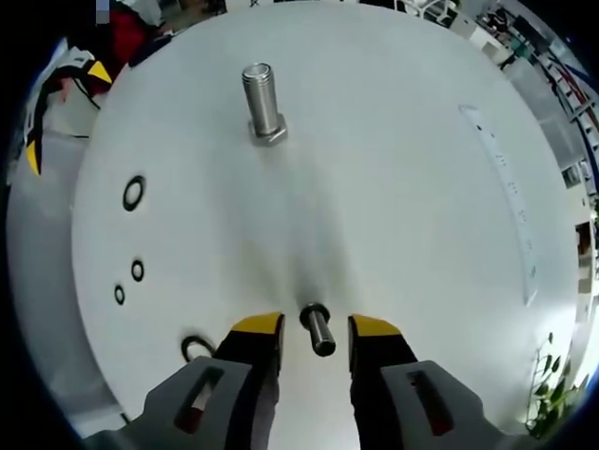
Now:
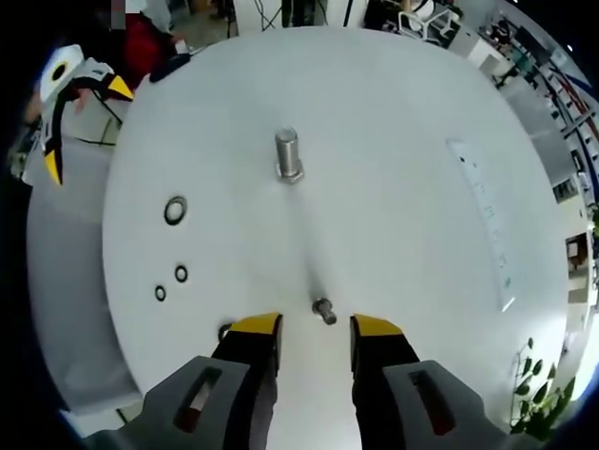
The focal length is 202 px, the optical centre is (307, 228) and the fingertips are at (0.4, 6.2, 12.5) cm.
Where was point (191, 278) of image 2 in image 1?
[147, 276]
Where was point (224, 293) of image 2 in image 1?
[187, 295]
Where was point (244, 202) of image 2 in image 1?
[211, 173]
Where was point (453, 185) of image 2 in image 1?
[473, 154]
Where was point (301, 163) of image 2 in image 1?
[284, 119]
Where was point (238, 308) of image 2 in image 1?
[205, 314]
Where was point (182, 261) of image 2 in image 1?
[139, 254]
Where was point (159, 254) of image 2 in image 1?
[117, 247]
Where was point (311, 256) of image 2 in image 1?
[297, 241]
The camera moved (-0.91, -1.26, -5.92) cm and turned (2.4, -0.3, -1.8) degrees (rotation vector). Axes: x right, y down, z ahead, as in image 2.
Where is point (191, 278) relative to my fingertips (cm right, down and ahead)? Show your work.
Same point in image 1: (147, 276)
Lens distortion: too large to triangulate
Depth by eye ≈ 18.6 cm
Right of the camera ≈ -12.5 cm
Down from the camera ≈ 5.4 cm
Offset = (right, down, depth) - fingertips = (-12.5, 5.4, 18.6) - (0.4, 6.2, 12.5) = (-12.9, -0.8, 6.1) cm
Would the fingertips close on that exact spot? no
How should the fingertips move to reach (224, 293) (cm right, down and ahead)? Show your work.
Same point in image 1: (187, 295)
Lens distortion: too large to triangulate
Depth by eye ≈ 18.6 cm
Right of the camera ≈ -8.5 cm
Down from the camera ≈ 6.6 cm
Offset = (right, down, depth) - fingertips = (-8.5, 6.6, 18.6) - (0.4, 6.2, 12.5) = (-8.9, 0.4, 6.1) cm
Would the fingertips close on that exact spot? no
